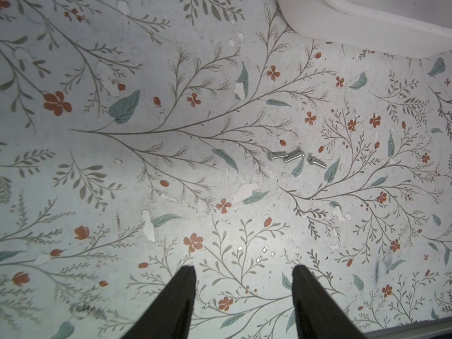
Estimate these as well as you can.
Only counting the approach direction, the plain white plastic storage box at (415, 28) is forward of the fingertip plane by 0.13 m.
From the end effector fingertips to the screw at (298, 153) it is 0.14 m.
To line up with the plain white plastic storage box, the gripper must shift right.
The TCP, moving up or down in the tool frame to center on the plain white plastic storage box, needs to go 0.11 m up.
